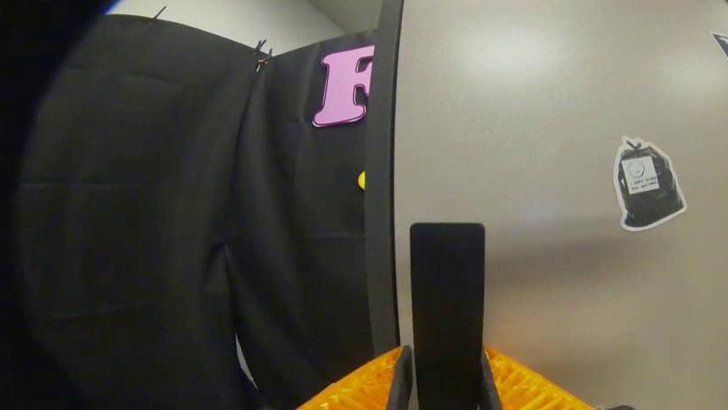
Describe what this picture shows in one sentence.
A wrist or gripper camera with orange fingers at the bottom and a black rectangular piece in front faces a grey panel with a black bag-shaped sticker, beside a black curtain with a pink letter on it.

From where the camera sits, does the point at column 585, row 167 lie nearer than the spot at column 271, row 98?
yes

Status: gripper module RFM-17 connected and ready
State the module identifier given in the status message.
The module identifier is RFM-17.

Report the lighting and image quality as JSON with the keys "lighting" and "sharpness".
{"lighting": "indoor, with soft reflections on the grey panel", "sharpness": "slightly soft"}

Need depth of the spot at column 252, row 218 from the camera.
roughly 75.0cm

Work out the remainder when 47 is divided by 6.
The remainder is 5.

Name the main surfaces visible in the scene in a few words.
Smooth grey panel and black fabric curtain

